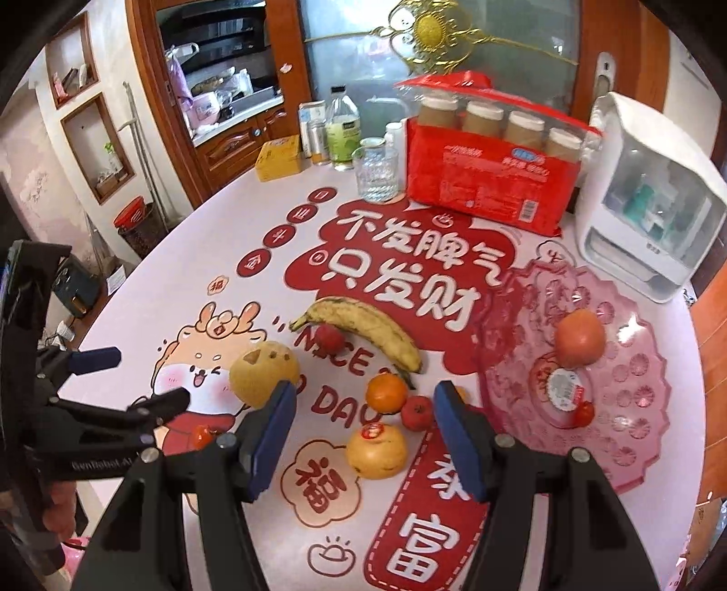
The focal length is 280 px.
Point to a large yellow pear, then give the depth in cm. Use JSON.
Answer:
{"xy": [264, 371], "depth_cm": 24.0}

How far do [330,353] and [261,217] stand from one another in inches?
13.15

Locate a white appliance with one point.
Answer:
(650, 205)

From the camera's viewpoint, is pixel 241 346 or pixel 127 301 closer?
pixel 241 346

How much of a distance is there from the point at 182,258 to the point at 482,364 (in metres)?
0.524

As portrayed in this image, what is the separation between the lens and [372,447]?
20.1 centimetres

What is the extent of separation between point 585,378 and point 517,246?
23.4 cm

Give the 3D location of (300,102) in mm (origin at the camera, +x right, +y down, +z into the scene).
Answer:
(-167, -544, 555)

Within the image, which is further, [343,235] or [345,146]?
[345,146]

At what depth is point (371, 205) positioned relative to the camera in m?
0.474

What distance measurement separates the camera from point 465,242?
0.401 m

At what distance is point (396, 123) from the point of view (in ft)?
1.609

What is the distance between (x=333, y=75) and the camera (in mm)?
484

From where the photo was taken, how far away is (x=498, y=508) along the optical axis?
44 millimetres

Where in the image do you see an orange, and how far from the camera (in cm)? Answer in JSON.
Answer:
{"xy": [580, 339], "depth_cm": 22.9}

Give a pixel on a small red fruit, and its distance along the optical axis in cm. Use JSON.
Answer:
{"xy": [585, 413], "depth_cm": 21.3}

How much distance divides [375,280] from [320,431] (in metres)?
0.204

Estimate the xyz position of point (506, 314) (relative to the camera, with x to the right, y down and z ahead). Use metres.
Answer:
(0.148, 0.001, 0.264)

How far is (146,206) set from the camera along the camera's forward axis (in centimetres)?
103.5

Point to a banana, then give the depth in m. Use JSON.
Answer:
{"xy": [364, 330], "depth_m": 0.293}

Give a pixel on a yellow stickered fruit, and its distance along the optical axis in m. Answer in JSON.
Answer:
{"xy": [376, 450], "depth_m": 0.199}

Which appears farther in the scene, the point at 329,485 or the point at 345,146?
the point at 345,146

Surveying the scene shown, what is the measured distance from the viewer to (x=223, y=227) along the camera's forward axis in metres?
0.483
